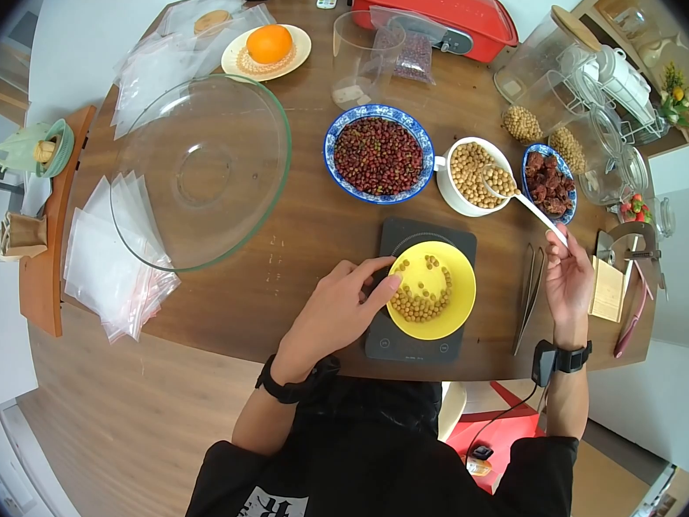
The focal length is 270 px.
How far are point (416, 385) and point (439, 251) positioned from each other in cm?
25.2

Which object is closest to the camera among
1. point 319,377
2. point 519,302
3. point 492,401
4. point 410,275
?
point 319,377

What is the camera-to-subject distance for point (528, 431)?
2.103 ft

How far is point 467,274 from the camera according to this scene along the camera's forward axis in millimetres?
317

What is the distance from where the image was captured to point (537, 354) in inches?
11.28

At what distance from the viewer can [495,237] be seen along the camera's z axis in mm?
378

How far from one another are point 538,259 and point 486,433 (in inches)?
26.70

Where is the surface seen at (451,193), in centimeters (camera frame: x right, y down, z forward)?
(14.4, -8.9, 33.8)

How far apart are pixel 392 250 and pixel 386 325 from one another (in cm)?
10.0

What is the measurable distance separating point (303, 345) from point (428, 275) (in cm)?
18.9

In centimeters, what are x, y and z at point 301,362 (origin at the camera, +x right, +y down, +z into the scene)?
(-4.4, 10.6, 26.0)

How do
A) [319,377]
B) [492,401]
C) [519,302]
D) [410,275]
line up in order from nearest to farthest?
[319,377] < [410,275] < [519,302] < [492,401]

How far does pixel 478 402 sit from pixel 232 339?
4.228 ft

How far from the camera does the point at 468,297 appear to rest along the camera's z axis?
314mm

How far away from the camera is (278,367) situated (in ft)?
0.88

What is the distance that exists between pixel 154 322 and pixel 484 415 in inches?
32.54

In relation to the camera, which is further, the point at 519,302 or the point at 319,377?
the point at 519,302

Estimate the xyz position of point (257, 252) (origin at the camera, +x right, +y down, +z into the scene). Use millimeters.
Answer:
(-119, -9, 358)

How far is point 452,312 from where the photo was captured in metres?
0.33

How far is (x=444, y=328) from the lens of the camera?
32.0 cm

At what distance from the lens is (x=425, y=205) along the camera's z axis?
380mm

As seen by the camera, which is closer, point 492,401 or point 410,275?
point 410,275
